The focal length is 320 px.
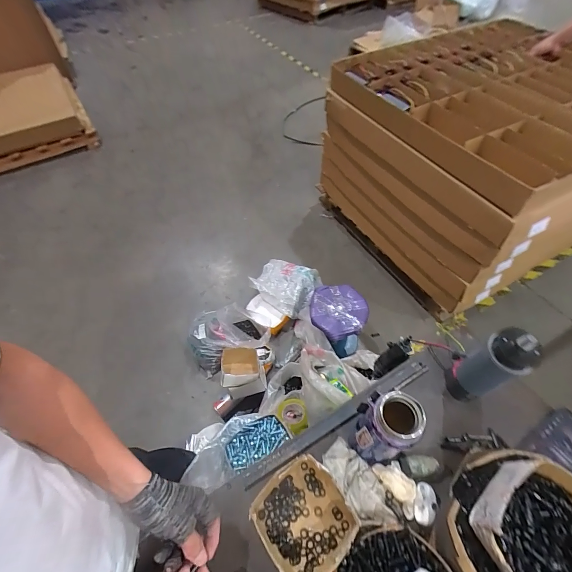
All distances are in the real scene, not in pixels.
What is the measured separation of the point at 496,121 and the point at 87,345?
205.8 cm

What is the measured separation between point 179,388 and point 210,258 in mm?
677

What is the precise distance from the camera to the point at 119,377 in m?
1.444

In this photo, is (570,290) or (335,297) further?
(570,290)

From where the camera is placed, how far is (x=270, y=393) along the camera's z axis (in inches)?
48.08

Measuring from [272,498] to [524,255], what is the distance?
4.259ft

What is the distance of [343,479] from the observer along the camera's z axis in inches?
21.99

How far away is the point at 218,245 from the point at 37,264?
0.999 meters

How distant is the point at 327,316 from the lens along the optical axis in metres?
1.200

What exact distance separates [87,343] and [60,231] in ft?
2.356

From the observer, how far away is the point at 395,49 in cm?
151.1

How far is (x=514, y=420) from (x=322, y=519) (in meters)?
0.435

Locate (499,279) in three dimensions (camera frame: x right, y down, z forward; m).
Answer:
(0.878, -0.028, 1.297)

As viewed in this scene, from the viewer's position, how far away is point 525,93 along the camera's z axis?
120.8 cm

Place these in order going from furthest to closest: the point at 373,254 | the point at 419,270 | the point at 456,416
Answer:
1. the point at 373,254
2. the point at 419,270
3. the point at 456,416

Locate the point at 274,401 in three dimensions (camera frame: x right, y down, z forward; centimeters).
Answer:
(-4.4, 44.2, 120.6)

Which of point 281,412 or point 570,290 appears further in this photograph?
point 570,290

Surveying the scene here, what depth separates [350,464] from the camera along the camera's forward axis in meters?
0.568

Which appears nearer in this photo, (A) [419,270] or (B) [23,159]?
(A) [419,270]

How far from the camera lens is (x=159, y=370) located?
56.51 inches

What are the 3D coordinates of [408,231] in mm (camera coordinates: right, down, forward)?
(583, -260, 1503)

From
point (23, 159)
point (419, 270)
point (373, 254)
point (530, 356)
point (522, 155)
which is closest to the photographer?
point (530, 356)

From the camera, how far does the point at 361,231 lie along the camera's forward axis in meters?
1.725
